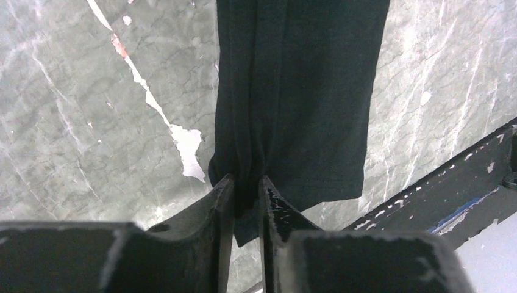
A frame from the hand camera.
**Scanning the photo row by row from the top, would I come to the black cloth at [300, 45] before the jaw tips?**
Yes.

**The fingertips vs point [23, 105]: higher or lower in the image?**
Lower.

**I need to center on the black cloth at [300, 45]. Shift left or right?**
Right.

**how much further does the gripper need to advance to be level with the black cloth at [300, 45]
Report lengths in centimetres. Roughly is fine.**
6 centimetres.

